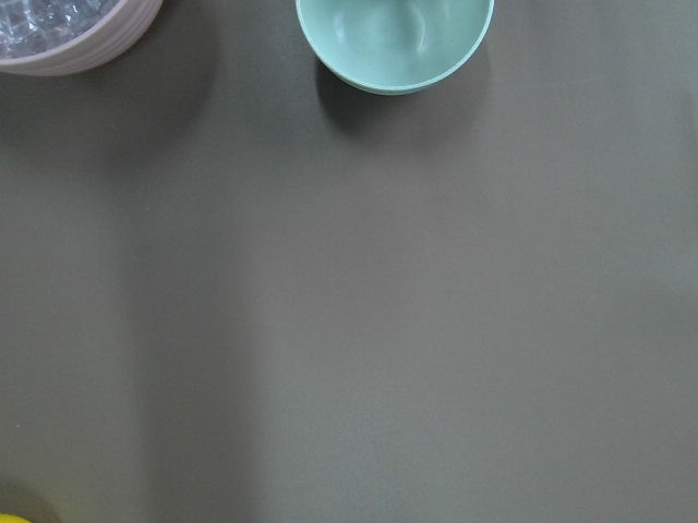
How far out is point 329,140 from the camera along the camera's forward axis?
39.8 centimetres

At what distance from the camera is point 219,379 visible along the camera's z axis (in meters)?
0.396

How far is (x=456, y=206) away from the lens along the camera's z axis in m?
0.396

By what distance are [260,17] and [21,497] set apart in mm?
423

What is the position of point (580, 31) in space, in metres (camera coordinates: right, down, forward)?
(0.182, -0.181, 0.398)

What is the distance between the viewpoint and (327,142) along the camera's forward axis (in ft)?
1.304

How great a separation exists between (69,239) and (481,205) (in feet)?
1.069

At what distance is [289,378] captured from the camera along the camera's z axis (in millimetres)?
395

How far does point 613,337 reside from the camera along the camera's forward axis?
1.296 feet

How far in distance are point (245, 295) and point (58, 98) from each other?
0.216 meters

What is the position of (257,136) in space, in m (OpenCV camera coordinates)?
(-0.073, -0.097, 0.398)

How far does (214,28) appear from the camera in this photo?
399 millimetres

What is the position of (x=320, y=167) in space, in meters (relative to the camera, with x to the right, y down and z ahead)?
(-0.024, -0.073, 0.397)

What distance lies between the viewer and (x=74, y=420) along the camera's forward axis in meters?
0.395

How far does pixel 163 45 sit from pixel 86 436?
315mm

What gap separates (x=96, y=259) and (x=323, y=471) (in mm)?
244

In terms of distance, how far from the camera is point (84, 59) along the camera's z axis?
1.085 feet

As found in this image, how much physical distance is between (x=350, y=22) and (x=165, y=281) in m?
0.249
